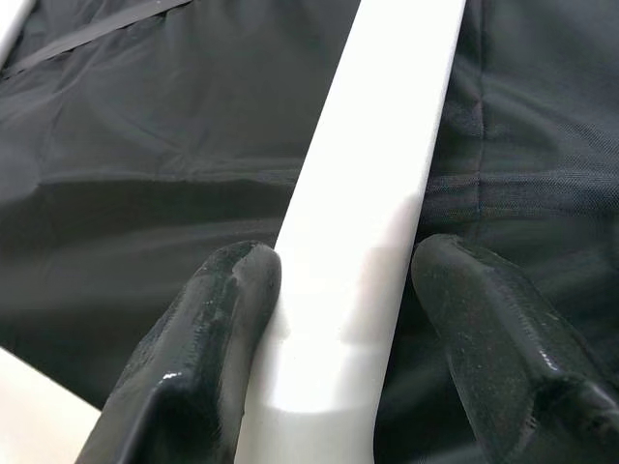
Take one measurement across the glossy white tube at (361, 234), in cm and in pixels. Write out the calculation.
Actual size ≈ 3.6 cm
Opposite edges: (285, 219), (411, 244)
Size in the image = √((411 - 285)² + (244 - 219)²) = 128 px
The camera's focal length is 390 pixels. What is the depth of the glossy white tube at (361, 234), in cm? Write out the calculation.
Distance = focal length × actual size / size in the image = 390 × 3.6 / 128 = 11.0 cm
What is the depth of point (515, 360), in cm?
5.9
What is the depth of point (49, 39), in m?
0.303
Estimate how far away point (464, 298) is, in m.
0.074
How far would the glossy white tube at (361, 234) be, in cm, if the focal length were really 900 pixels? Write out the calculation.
Distance = focal length × actual size / size in the image = 900 × 3.6 / 128 = 25.3 cm
